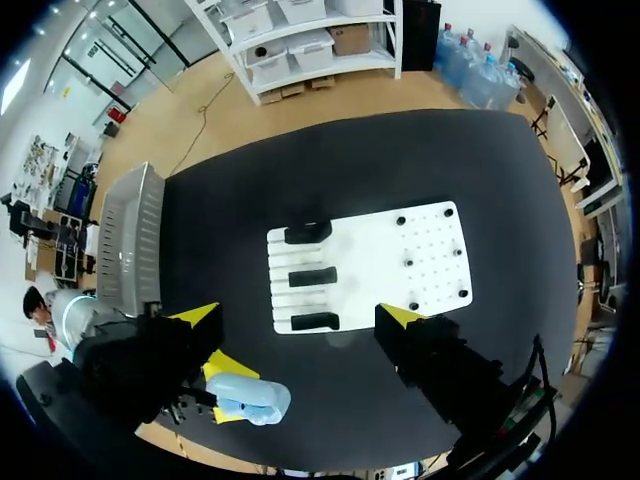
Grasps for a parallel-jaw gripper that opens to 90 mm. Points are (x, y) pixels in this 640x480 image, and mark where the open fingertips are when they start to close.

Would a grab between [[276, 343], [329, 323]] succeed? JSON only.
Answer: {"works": false, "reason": "finger_hits_object"}

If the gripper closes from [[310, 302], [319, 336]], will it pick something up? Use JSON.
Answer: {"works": true}

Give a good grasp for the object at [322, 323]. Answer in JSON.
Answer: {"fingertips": [[317, 304], [319, 333]]}

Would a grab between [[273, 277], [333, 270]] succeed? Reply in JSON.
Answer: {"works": false, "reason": "finger_hits_object"}

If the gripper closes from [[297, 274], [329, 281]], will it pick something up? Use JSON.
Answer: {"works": false, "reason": "too_narrow"}

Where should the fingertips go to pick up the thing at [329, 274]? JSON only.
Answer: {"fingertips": [[313, 263], [316, 293]]}

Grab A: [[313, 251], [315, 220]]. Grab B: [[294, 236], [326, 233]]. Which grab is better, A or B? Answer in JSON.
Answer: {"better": "A", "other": "too_narrow"}

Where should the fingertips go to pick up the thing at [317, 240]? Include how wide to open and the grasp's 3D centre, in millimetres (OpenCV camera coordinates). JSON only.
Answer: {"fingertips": [[309, 219], [311, 251]], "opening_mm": 47, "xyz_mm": [4, 2, 295]}

